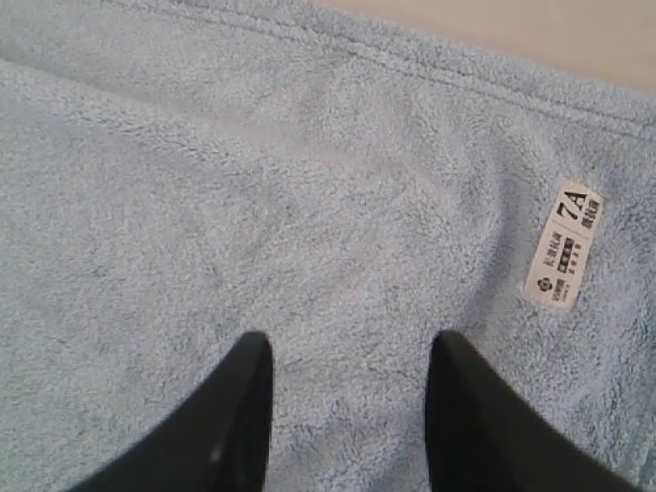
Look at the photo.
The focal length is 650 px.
[request] is the towel located at (x=188, y=163) within 10 centimetres of the gripper fingertips, measured straight-line? Yes or no?
[reply] No
[request] Taking the label as the reference point, is the towel located at (x=188, y=163) to the right or to the left in the picture?
[reply] Left
[request] To reach the towel located at (x=188, y=163) in this image, which way should the label go vertically?
[reply] Up
[request] Moving 20 centimetres along the pointing direction, do the gripper's fingertips overshoot the label? Yes or no?
[reply] Yes
